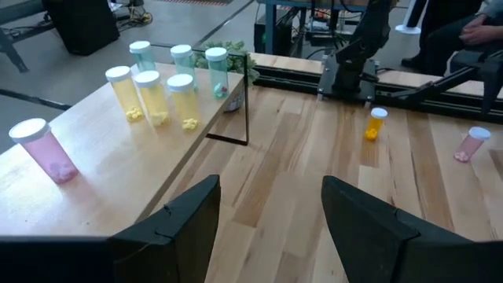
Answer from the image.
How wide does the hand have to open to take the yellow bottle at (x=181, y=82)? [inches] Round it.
Around 1 in across.
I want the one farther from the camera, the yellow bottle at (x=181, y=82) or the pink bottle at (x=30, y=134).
The yellow bottle is further.
